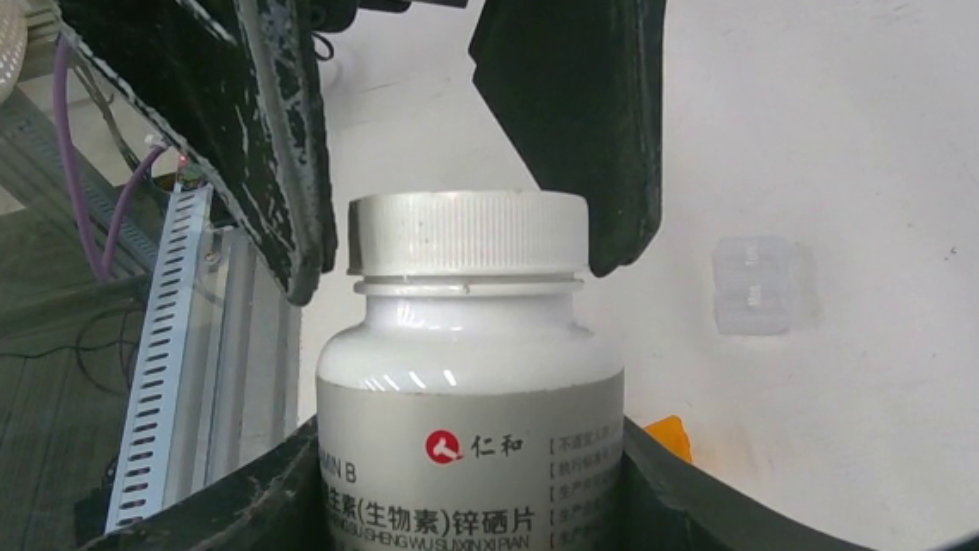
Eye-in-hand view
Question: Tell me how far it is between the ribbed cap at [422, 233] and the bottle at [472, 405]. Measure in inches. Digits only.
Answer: 1.0

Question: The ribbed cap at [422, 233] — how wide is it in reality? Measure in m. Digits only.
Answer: 0.011

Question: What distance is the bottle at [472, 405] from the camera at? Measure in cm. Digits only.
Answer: 8.9

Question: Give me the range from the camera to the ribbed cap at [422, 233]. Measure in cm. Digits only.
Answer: 9.2

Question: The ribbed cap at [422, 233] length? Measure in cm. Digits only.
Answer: 3.6

